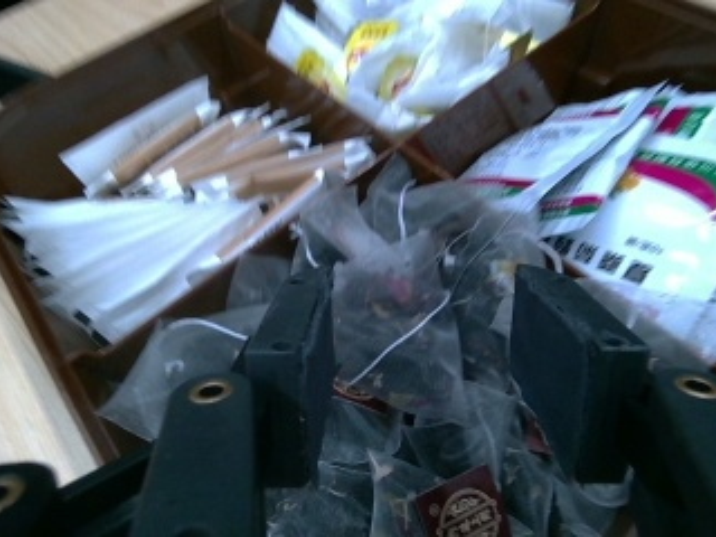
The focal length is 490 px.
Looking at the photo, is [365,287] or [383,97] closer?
[365,287]

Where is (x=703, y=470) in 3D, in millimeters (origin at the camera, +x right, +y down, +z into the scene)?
(36, 21, 49)

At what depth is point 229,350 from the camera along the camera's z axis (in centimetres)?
14.0

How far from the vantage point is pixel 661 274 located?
0.146 m

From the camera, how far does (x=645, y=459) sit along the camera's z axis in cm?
6.3

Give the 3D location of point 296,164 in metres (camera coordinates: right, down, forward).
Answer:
(-0.022, -0.037, 0.175)

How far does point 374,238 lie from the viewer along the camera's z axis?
0.151m

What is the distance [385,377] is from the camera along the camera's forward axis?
128 millimetres

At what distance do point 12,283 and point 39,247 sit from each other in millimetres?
22

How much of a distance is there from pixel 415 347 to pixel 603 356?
0.068 metres

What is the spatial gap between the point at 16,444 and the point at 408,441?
157 mm

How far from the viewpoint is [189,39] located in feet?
0.742

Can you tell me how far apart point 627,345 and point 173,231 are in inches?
5.54

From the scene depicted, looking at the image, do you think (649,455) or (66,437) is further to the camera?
(66,437)

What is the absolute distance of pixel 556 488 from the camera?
114 millimetres

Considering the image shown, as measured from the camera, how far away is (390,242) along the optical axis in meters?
0.149

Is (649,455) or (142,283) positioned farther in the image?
(142,283)
